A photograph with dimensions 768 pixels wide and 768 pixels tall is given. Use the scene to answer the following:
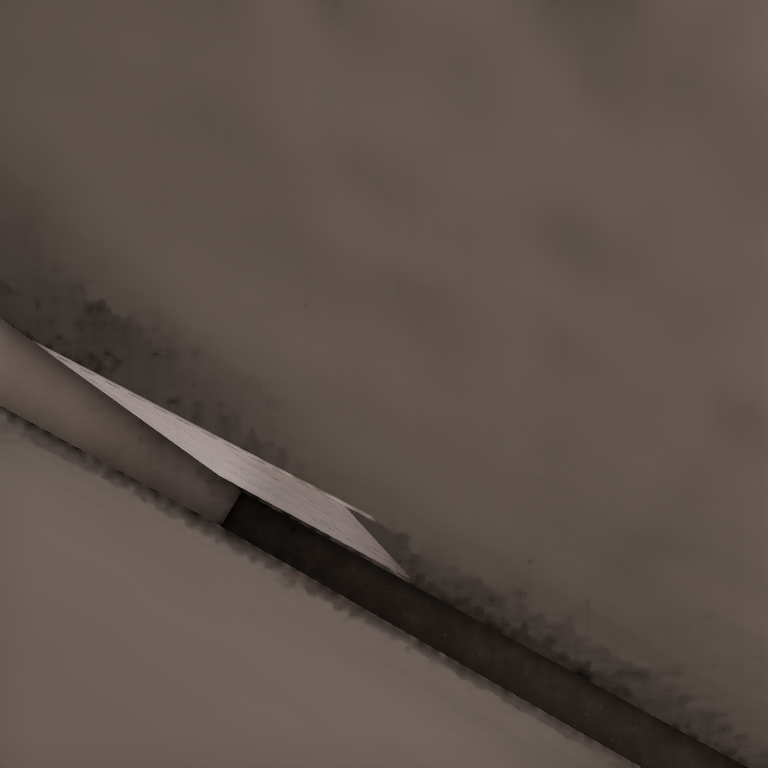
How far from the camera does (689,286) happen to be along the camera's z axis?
0.458 feet

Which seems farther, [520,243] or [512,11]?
[520,243]

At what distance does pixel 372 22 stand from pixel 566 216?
5.4cm

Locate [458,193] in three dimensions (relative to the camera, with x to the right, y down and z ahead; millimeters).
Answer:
(17, -43, 151)

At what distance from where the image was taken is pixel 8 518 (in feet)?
0.300

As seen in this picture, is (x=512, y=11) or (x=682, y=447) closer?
(x=512, y=11)

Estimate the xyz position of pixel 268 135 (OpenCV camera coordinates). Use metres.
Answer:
(-0.029, -0.063, 0.170)

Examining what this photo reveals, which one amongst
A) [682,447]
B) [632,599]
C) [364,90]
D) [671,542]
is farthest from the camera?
[632,599]

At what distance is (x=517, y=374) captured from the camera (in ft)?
0.729

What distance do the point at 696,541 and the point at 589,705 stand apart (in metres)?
1.335

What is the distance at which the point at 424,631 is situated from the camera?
153.9 cm

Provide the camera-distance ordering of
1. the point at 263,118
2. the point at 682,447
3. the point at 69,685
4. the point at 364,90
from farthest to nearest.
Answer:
the point at 682,447 > the point at 263,118 > the point at 364,90 > the point at 69,685

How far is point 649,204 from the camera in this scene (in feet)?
0.410

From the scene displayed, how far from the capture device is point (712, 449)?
0.654 feet

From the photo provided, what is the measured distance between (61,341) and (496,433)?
2.200ft

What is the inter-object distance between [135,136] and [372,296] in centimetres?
8.9

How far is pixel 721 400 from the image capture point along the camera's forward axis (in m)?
0.173

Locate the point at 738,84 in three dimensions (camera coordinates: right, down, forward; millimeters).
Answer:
(50, -43, 96)

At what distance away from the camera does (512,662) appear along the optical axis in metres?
1.483

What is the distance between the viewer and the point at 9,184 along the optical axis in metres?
0.325

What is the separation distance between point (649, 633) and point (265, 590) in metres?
0.408

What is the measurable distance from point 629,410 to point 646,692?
97.1 cm
